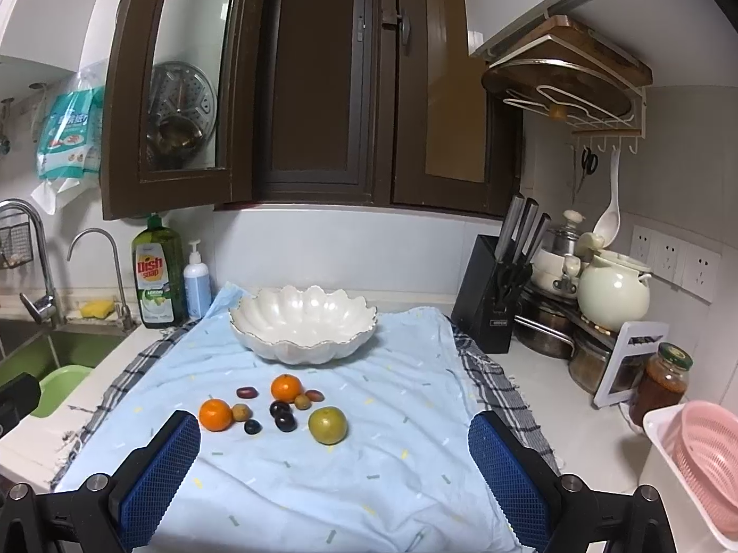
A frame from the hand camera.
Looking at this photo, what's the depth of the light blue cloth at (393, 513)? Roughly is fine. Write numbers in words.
twenty-nine centimetres

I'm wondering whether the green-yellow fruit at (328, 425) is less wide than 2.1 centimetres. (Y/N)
N

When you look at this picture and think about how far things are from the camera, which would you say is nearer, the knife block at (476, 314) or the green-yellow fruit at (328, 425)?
the green-yellow fruit

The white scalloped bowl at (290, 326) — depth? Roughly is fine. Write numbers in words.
sixty-nine centimetres

